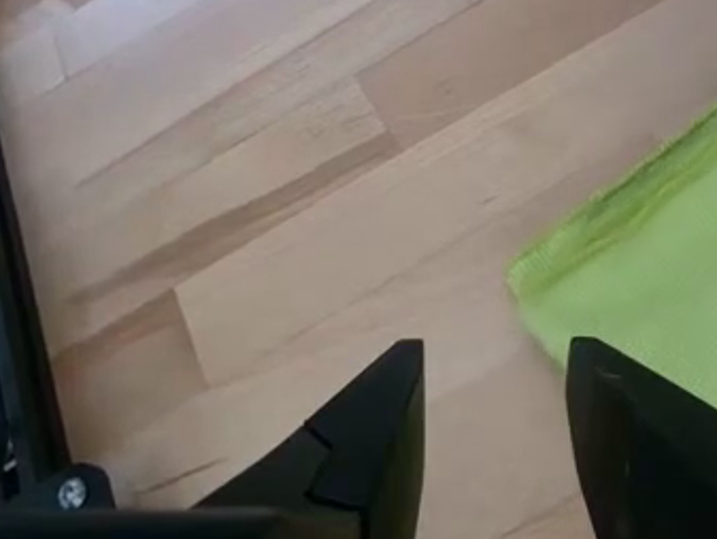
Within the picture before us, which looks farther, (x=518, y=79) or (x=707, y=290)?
(x=518, y=79)

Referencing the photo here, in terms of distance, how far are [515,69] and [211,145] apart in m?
0.14

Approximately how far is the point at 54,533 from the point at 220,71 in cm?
31.0

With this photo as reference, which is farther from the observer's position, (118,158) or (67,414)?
(118,158)

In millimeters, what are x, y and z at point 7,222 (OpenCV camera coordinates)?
(-155, -21, 320)

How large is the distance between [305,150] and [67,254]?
0.12 metres

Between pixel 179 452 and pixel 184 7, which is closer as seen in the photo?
pixel 179 452

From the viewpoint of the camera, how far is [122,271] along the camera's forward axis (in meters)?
0.30

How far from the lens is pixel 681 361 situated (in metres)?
0.21

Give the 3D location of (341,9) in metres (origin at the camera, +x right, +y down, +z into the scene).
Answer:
(-0.007, -0.119, 0.315)

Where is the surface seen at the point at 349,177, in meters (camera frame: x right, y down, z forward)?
(-0.003, -0.037, 0.277)

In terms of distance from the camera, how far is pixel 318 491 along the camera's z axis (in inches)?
2.43

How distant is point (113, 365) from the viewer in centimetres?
28.0

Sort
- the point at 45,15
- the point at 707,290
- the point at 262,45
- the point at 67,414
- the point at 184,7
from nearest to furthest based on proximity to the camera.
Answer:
the point at 707,290 < the point at 67,414 < the point at 262,45 < the point at 184,7 < the point at 45,15

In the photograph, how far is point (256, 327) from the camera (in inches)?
10.43

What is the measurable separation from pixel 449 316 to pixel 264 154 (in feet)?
0.37

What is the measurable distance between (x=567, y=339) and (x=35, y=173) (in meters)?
0.26

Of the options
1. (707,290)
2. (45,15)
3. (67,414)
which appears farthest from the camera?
(45,15)

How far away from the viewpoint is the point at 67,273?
30.6cm

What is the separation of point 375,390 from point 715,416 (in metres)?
0.04

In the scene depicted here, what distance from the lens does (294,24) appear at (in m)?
0.32

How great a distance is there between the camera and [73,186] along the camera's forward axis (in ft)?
1.07

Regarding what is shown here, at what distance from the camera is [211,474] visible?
24.8 centimetres
